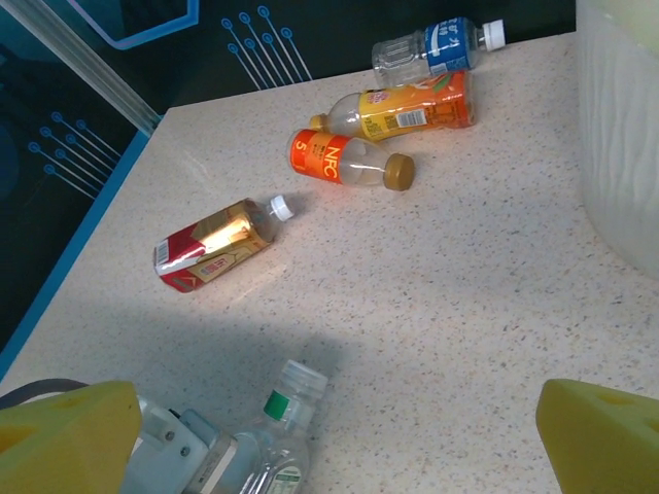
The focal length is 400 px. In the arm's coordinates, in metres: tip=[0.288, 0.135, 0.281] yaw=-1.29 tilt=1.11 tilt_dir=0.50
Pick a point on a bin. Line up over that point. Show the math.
Bin: pixel (628, 124)
Going straight down, the gripper lands at: (488, 485)
Error right in the picture ≈ 0.128 m
Error up in the picture ≈ 0.157 m
Picture right, in the arm's axes = (cos(yaw), sin(yaw)) = (cos(-1.29), sin(-1.29)) = (0.277, -0.961)
Picture up, in the arm's axes = (-sin(yaw), cos(yaw)) = (0.961, 0.277)
Move = error right × picture right + error up × picture up = 0.128 × (0.277, -0.961) + 0.157 × (0.961, 0.277) = (0.186, -0.080) m
Goal = tip + move = (0.288, 0.135) + (0.186, -0.080) = (0.474, 0.055) m
Length of the move = √(0.186² + (-0.080)²) = 0.202 m
Already lined up (within 0.02 m)? 0.202 ≥ 0.02, so no
